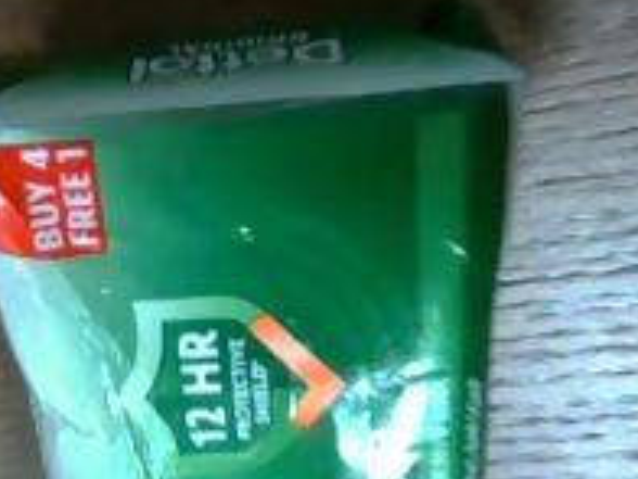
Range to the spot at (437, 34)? About 4.8 in
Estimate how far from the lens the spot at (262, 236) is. About 3.9 in
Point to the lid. I don't see the lid anywhere in the frame.
